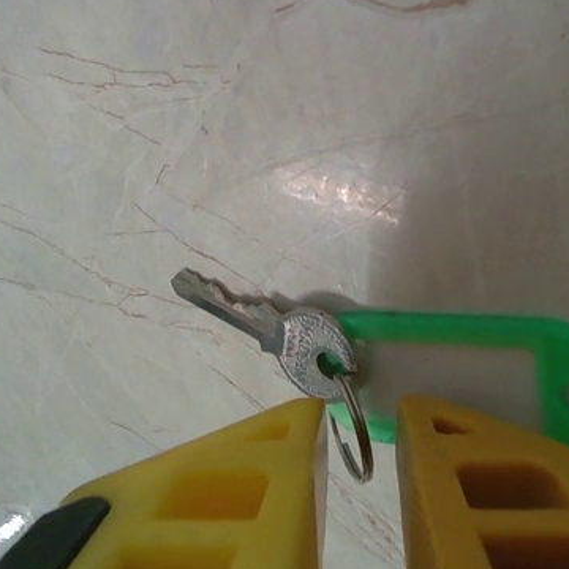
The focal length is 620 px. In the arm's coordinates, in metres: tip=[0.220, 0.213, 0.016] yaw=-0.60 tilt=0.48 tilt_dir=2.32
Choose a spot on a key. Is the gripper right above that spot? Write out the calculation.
Key: at (305, 334)
Spot straight below the gripper: (375, 410)
Offset right in the image ~ -0.012 m
Offset up in the image ~ 0.011 m
Image right, in the arm's axes = (cos(yaw), sin(yaw)) = (cos(-0.60), sin(-0.60)) = (0.825, -0.565)
Image up, in the arm's axes = (-sin(yaw), cos(yaw)) = (0.565, 0.825)
Move = offset right * image right + offset up * image up = -0.012 * (0.825, -0.565) + 0.011 * (0.565, 0.825) = (-0.004, 0.016) m
Goal = tip + move = (0.220, 0.213) + (-0.004, 0.016) = (0.216, 0.229) m
Distance to move = sqrt((-0.004)**2 + 0.016**2) = 0.016 m
Lined up (within 0.02 m)? 0.016 < 0.02, so yes
